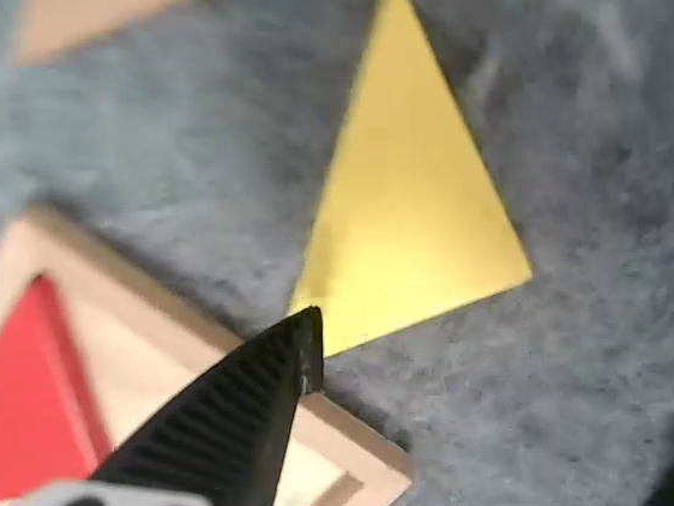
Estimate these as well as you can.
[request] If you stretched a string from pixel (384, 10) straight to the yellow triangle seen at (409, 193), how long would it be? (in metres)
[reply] Around 0.040 m, point to point.
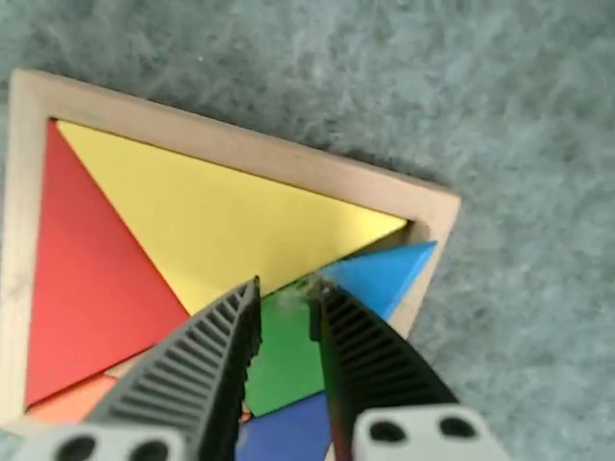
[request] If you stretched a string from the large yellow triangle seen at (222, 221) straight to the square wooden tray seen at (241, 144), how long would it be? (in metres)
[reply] Around 0.023 m, point to point.
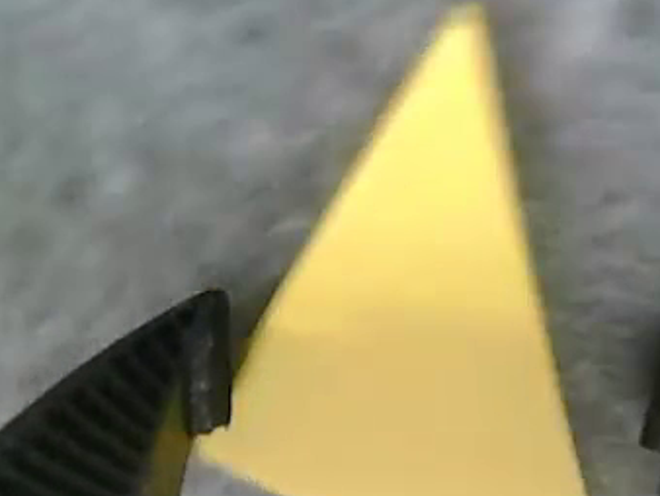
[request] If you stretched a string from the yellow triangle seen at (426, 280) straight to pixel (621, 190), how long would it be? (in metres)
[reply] Around 0.025 m, point to point.
